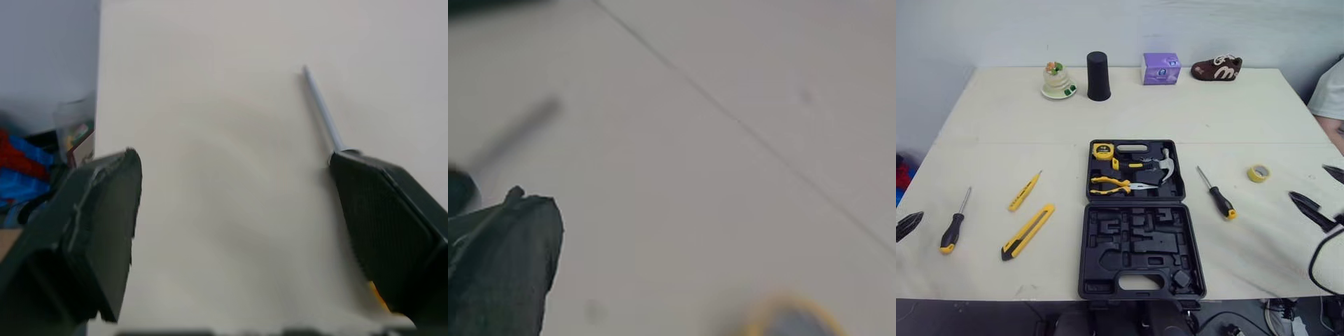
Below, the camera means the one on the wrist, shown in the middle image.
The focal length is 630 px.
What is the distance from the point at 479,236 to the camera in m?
0.078

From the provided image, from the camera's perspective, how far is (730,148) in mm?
315

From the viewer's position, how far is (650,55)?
0.345 m

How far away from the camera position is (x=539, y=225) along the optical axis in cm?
9.5

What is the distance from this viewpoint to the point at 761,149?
32.5cm

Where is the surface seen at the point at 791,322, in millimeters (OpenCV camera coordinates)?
(43, 55, 224)

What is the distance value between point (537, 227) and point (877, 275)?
231mm

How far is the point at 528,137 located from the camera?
0.256 m

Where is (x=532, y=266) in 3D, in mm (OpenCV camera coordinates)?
(-19, 14, 91)

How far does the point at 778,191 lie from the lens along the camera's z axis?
306mm

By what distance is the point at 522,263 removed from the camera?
8.6 cm

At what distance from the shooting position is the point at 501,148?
0.245m

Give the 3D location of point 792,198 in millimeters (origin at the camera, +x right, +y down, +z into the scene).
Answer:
(60, 15, 307)
